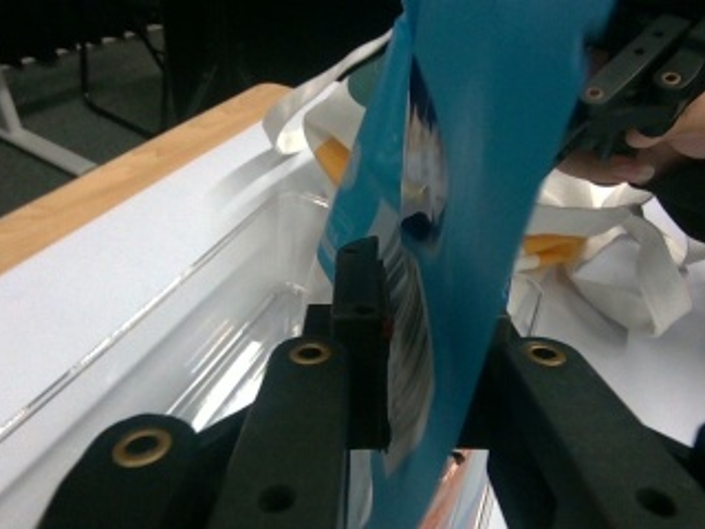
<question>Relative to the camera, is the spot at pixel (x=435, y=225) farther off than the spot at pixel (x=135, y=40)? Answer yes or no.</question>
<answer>no</answer>
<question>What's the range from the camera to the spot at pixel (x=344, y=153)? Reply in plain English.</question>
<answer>Somewhere near 33.9 cm.</answer>
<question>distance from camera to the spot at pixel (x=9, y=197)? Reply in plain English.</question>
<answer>135.4 cm, roughly.</answer>
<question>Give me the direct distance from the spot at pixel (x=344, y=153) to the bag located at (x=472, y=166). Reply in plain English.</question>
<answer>Roughly 27.9 cm in a straight line.</answer>
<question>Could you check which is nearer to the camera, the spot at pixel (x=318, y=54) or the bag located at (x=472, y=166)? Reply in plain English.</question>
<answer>The bag located at (x=472, y=166), by the look of it.</answer>
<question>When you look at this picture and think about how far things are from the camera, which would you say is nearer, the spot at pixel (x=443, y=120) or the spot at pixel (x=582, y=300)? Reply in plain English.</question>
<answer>The spot at pixel (x=443, y=120) is in front.</answer>
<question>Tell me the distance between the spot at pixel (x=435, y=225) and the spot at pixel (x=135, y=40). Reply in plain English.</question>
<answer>About 271.0 cm, straight-line.</answer>
